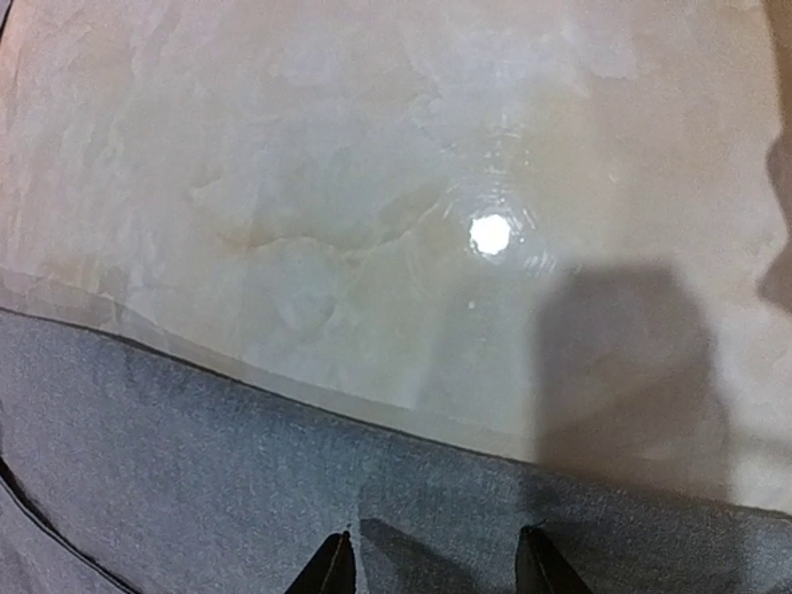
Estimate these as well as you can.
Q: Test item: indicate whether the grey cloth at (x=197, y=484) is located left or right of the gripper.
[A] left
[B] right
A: A
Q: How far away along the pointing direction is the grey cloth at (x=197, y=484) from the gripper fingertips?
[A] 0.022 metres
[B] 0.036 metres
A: A
